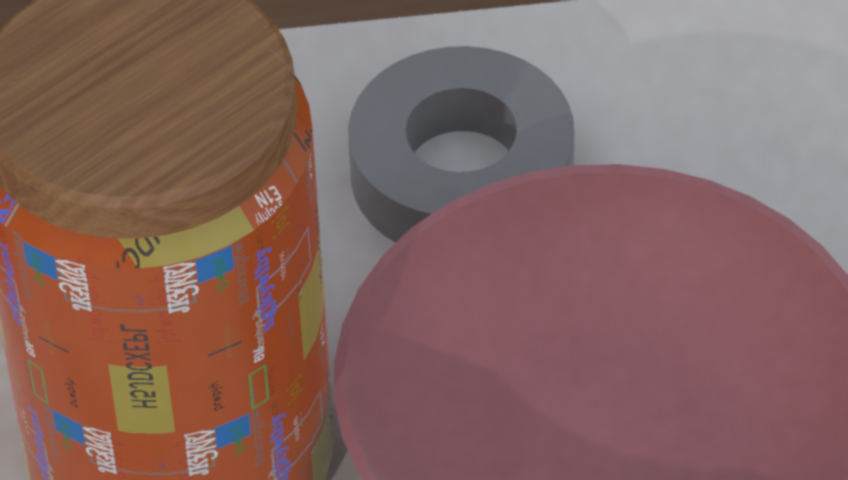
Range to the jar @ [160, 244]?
824 mm

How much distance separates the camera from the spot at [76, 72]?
838 mm

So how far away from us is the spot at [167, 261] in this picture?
825 mm

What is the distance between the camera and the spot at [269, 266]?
847 mm

